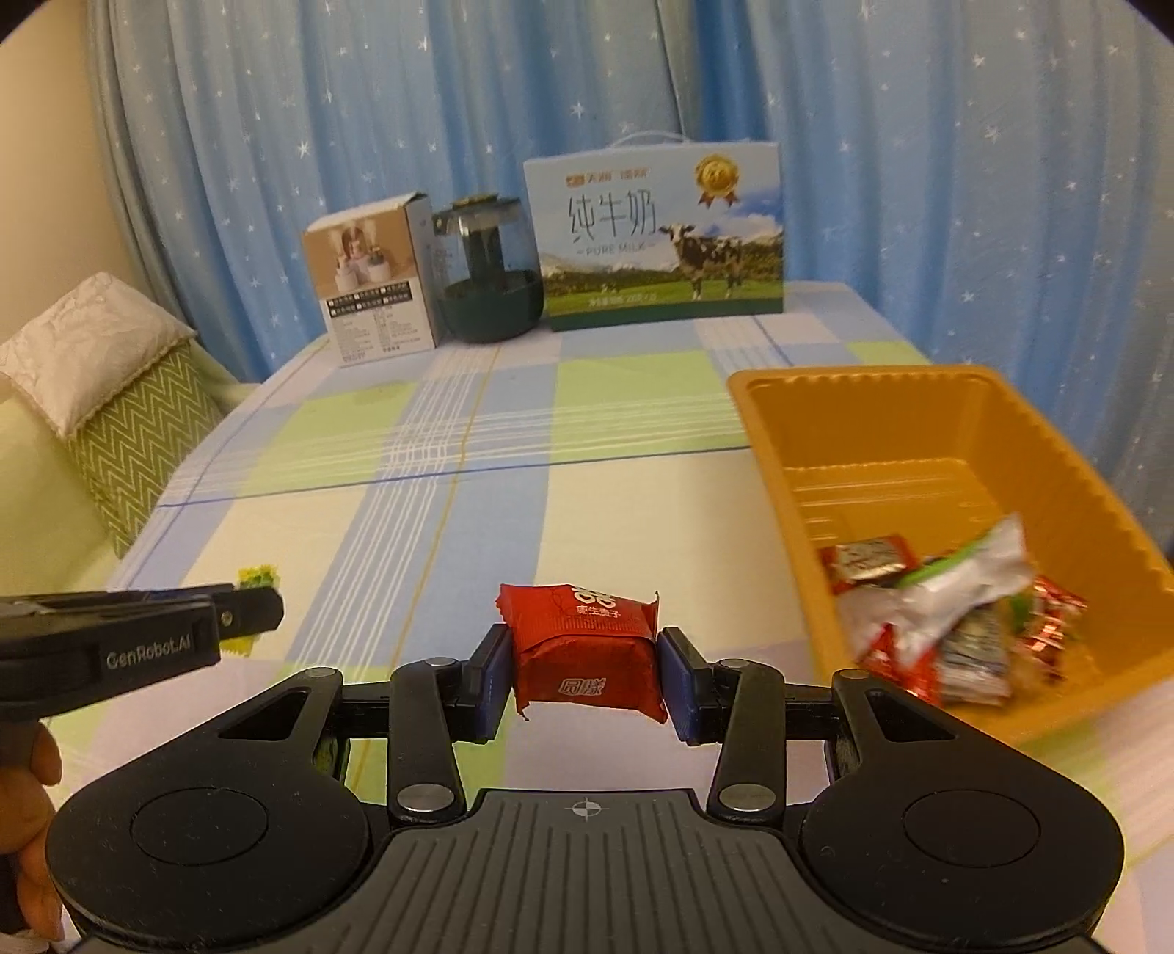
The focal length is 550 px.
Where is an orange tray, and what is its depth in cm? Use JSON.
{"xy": [903, 418], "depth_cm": 33.7}
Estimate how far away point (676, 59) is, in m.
0.531
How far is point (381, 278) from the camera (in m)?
0.570
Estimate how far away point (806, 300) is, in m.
0.618
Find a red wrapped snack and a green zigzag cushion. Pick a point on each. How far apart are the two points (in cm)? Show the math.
Red wrapped snack: at (584, 643), depth ≈ 12.9 cm
Green zigzag cushion: at (140, 433), depth ≈ 91.6 cm
Difference in the image plane ≈ 100.0 cm
Depth difference = 91.6 - 12.9 = 78.7 cm
Distance = sqrt(difference in the image plane^2 + depth difference^2) = sqrt(100.0^2 + 78.7^2) = 127.3 cm
